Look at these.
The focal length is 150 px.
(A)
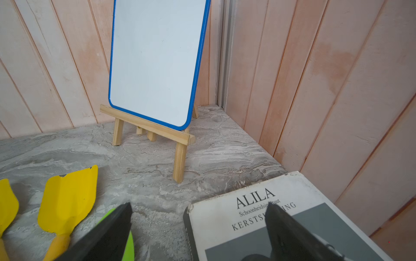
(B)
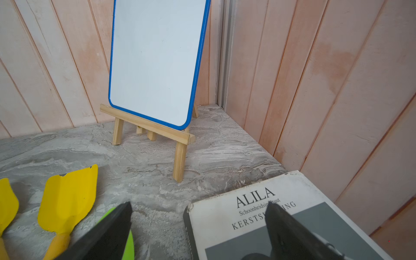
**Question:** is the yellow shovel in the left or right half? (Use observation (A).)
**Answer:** left

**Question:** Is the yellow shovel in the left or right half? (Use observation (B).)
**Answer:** left

